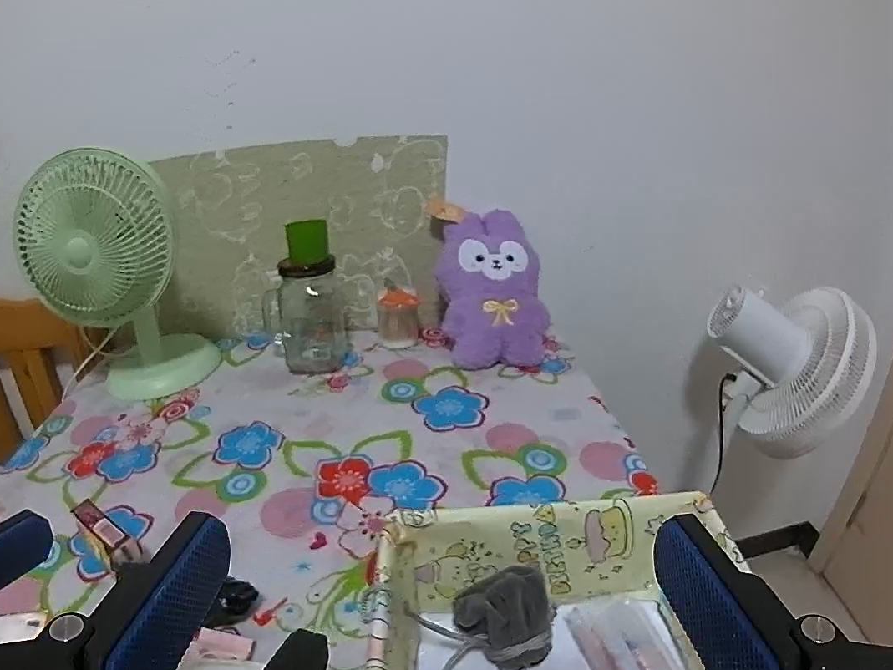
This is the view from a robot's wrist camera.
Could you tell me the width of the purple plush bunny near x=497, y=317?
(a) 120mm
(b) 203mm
a
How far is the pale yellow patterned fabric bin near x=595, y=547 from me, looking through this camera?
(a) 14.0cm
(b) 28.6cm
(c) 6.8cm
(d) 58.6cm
b
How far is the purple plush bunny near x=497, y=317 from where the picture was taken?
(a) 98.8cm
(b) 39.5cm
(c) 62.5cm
c
